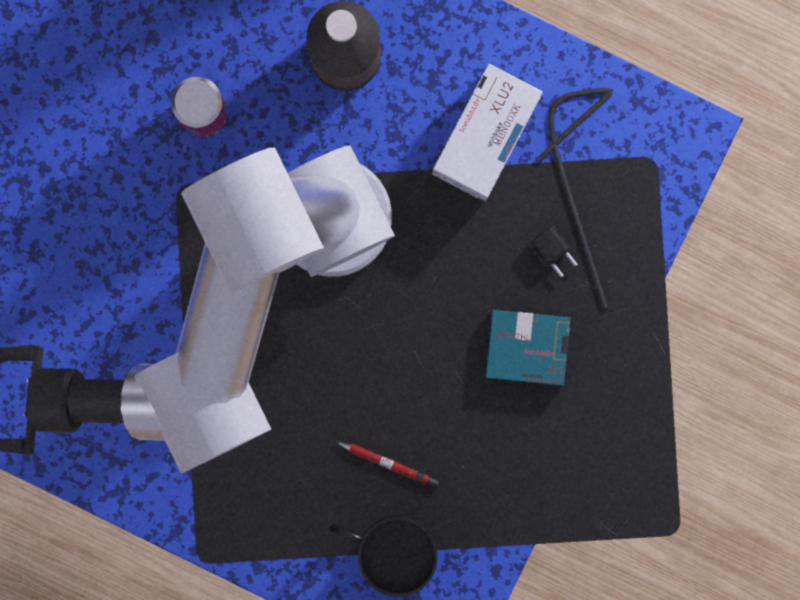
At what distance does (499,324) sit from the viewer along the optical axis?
385.4 centimetres

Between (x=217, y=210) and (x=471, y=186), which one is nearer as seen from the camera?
(x=217, y=210)

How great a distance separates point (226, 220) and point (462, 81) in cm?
62.4

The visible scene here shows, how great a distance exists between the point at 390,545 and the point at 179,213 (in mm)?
424

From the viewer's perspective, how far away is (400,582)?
386.8 cm

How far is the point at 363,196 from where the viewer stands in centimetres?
373.3

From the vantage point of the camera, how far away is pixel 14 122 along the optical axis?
3890mm

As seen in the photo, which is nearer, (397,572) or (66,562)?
(397,572)

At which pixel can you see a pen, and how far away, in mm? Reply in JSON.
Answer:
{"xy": [390, 464], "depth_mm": 3867}

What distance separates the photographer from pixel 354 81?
379.8 cm

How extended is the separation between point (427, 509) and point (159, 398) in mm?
496

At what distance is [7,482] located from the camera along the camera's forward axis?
4.671 meters

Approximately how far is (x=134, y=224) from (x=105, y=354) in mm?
144

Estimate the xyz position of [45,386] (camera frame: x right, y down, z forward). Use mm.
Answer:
(-351, 86, 3561)

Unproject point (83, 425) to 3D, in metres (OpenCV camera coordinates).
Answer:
(-0.341, 0.135, 3.878)

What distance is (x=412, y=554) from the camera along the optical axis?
3869mm

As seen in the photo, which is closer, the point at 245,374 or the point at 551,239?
the point at 245,374

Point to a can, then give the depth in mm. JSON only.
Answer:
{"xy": [199, 107], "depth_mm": 3757}

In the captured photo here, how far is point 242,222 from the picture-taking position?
3.330 meters
